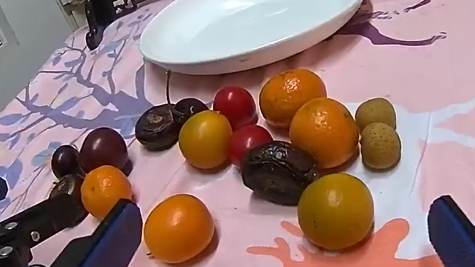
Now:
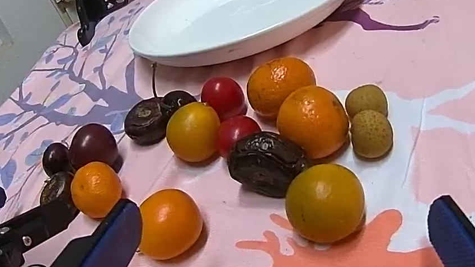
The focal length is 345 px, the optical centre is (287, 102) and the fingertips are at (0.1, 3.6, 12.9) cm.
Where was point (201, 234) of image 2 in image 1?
[212, 239]
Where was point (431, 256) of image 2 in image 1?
[435, 262]
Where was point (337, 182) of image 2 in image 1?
[347, 190]
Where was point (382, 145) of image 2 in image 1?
[391, 157]
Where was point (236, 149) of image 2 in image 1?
[250, 157]
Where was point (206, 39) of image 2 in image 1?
[217, 48]
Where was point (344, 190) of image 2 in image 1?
[354, 198]
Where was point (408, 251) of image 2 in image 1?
[414, 258]
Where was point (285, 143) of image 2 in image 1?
[297, 152]
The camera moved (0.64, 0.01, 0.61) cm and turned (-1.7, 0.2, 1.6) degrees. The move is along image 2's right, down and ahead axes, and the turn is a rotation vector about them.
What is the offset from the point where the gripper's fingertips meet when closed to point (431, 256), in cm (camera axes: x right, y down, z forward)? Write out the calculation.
Match in image 1: (435, 262)
Lens distortion: too large to triangulate
Depth by eye ≈ 13.5 cm
Right of the camera ≈ 6.5 cm
Down from the camera ≈ 6.9 cm
From the fingertips = (right, down, depth) - fingertips = (6.5, 6.9, 13.5) - (0.1, 3.6, 12.9) = (6.4, 3.3, 0.6) cm
Would the fingertips close on that exact spot? no
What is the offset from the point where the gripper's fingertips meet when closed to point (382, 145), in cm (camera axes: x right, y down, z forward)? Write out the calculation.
Match in image 1: (391, 157)
Lens distortion: small
Without the rotation = (391, 157) rotated by (1.7, -0.2, -1.6) degrees = (391, 144)
Shift in x = 391 - 382 = 9 px, too small to triangulate
Depth by eye ≈ 17.9 cm
Right of the camera ≈ 5.1 cm
Down from the camera ≈ 2.3 cm
From the fingertips = (right, down, depth) - fingertips = (5.1, 2.3, 17.9) - (0.1, 3.6, 12.9) = (5.0, -1.3, 5.0) cm
Would the fingertips close on that exact spot? no
